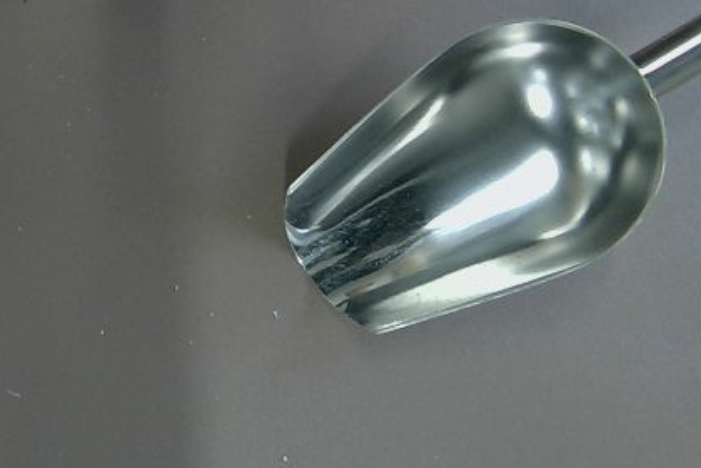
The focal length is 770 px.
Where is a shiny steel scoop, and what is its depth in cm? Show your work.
Position in the image: (503, 167)
Edges: (520, 22), (601, 252)
Size in pixels = √((601 − 520)² + (252 − 22)²) = 244 px
Real size ≈ 9.1 cm
Depth = focal length × real size / size in pixels = 770 × 9.1 / 244 = 28.7 cm
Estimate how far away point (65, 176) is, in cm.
32.8
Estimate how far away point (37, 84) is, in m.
0.327
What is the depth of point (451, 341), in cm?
32.8
